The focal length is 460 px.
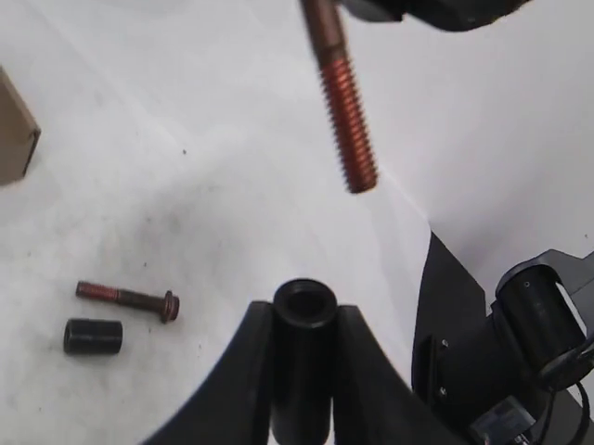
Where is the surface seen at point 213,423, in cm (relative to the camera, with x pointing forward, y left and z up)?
(7.4, 1.3, -3.5)

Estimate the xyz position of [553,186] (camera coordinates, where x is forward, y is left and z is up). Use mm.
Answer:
(575, -318, 20)

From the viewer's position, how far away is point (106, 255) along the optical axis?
0.309 meters

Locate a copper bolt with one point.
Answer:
(345,120)

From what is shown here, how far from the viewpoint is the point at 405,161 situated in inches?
24.10

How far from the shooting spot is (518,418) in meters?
0.359

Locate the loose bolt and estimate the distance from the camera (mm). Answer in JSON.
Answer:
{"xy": [124, 298], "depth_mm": 286}

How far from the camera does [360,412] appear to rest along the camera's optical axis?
0.272 feet

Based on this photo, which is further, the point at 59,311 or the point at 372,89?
the point at 372,89

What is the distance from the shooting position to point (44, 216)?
299 millimetres

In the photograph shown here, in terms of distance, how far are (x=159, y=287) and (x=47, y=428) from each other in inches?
4.22

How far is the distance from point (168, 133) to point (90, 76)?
0.260ft

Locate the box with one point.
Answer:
(14, 130)

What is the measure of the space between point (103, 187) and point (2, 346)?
13.7 centimetres

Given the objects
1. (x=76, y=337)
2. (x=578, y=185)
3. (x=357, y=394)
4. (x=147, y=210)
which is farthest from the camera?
(x=578, y=185)

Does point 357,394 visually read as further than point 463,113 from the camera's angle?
No

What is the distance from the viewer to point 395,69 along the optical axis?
56.6cm

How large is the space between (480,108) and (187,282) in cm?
41.2

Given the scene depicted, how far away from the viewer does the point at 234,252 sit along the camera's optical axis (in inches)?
15.03

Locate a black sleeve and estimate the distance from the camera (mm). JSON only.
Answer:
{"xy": [304, 300], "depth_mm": 113}

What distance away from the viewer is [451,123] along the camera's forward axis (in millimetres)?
575
